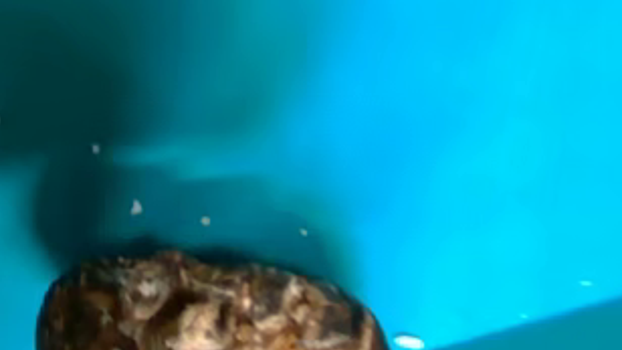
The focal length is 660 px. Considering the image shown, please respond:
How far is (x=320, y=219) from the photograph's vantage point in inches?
4.85

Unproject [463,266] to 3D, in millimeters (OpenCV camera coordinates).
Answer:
(30, 18, 139)

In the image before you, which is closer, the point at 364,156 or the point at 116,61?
the point at 116,61

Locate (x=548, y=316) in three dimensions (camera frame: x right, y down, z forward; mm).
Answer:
(50, 31, 153)

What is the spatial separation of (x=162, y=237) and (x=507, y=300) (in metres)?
0.076

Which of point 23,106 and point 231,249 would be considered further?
point 231,249

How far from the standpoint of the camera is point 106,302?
93 millimetres

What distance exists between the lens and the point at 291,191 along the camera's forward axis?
119mm

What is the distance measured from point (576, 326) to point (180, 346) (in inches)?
3.72

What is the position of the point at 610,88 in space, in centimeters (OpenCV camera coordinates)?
(5.4, -1.6, 13.3)

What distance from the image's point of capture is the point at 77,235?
0.353 ft

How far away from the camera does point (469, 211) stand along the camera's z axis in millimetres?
134

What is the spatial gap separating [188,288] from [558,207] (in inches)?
3.15

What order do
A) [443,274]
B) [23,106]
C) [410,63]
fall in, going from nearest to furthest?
[23,106] < [410,63] < [443,274]

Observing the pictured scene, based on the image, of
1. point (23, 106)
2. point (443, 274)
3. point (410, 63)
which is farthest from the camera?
point (443, 274)

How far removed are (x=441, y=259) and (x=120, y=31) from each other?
77mm

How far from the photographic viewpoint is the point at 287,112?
11.2 centimetres

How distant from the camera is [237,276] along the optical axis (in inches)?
4.01

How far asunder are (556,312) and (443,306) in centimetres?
2.8

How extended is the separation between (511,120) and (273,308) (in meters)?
0.058

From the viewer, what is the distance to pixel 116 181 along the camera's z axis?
106 mm

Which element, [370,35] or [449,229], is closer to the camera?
[370,35]

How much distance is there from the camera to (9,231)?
0.103 meters
